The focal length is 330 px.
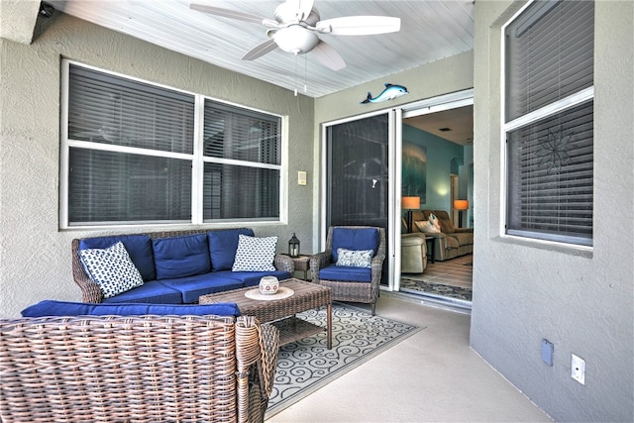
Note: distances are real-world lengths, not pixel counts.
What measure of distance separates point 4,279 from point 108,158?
4.46 feet

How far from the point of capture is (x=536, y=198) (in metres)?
2.24

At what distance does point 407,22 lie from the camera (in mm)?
3092

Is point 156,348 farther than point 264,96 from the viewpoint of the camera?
No

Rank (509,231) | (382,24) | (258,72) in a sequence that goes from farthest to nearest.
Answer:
(258,72) → (509,231) → (382,24)

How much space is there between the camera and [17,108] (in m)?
2.76

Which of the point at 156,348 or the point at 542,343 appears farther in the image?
the point at 542,343

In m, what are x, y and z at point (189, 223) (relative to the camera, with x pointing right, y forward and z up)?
(-1.52, 3.96, -0.14)

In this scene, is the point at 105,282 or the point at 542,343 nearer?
the point at 542,343

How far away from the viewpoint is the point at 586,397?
5.34 feet

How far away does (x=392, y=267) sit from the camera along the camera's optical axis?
4434 millimetres

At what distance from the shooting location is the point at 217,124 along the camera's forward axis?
166 inches

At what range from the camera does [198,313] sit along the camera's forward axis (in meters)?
1.13

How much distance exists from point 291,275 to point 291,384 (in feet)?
5.30

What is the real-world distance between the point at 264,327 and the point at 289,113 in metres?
4.00

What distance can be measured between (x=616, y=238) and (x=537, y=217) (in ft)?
2.66

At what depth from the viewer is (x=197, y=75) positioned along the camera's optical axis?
393 centimetres

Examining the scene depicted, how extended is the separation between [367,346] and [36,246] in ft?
9.74

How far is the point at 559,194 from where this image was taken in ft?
6.57

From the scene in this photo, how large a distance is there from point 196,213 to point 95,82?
166cm

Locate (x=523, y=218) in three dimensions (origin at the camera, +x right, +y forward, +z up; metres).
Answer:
(1.48, 2.38, -0.05)

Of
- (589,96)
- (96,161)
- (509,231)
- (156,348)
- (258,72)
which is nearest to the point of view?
(156,348)

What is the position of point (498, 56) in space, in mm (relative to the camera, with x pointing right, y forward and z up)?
(1403, 2559, 1193)
